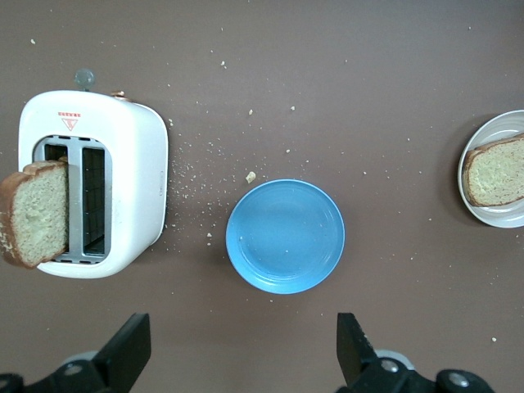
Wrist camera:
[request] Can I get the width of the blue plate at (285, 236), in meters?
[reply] Around 0.200 meters, I'd say.
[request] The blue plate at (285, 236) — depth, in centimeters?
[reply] I'd say 54.6 centimeters.
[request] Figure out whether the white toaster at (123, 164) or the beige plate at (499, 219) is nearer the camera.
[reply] The white toaster is closest.
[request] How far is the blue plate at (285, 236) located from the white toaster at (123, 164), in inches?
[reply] They're about 11.4 inches apart.
